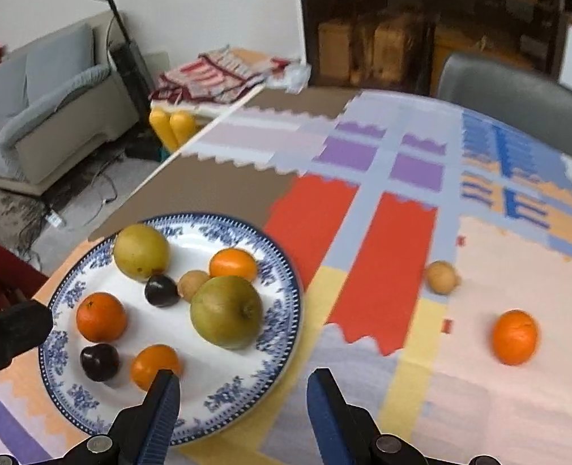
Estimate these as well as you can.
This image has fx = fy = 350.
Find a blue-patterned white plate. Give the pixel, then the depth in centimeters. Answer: column 272, row 336, 22.7 centimetres
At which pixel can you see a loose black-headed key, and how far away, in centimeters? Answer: I'd need a view that shows the loose black-headed key, and this one doesn't.
